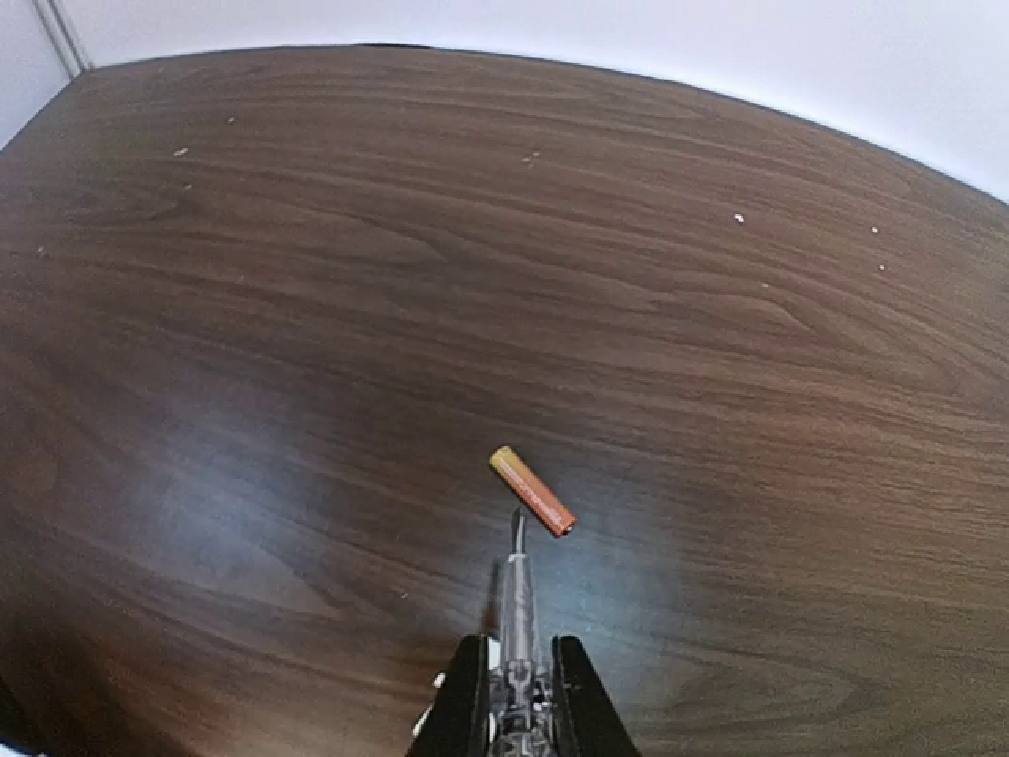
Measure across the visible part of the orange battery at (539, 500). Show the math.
Physical size: about 4.4 cm
Endpoints: (495, 452), (568, 530)
Size in the image = sqrt((568 - 495)^2 + (530 - 452)^2) = 107 px
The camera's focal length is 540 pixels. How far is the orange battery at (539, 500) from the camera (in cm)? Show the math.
Depth = focal length * physical size / size in the image = 540 * 4.4 / 107 = 22.2 cm
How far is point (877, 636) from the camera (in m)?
0.183
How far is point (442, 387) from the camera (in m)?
0.244
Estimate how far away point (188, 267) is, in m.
0.282
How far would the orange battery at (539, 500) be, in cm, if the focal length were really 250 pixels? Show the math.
Depth = focal length * physical size / size in the image = 250 * 4.4 / 107 = 10.3 cm
